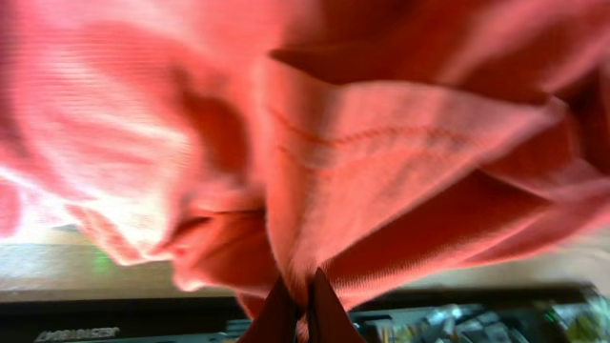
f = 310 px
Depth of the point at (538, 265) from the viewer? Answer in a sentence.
The point at (538, 265) sits 33.1cm from the camera.

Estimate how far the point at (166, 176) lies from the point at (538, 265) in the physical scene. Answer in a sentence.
A straight line from the point at (538, 265) to the point at (166, 176) would be 38.4cm long.

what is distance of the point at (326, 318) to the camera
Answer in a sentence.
The z-distance from the camera to the point at (326, 318) is 6.3cm.

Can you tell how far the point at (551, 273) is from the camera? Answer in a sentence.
In this image, the depth of the point at (551, 273) is roughly 36.6cm.

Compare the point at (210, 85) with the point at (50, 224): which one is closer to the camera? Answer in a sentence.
Between the point at (50, 224) and the point at (210, 85), the nearer to the camera turns out to be the point at (210, 85).

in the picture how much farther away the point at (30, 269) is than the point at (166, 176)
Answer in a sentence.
Measured from the camera, the point at (30, 269) sits behind the point at (166, 176) by 4.7cm.

